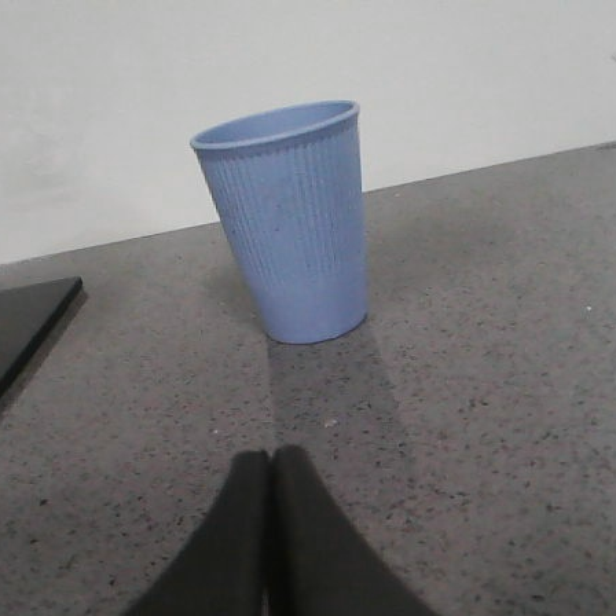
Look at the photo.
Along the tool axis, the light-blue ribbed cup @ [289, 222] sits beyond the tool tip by 197mm.
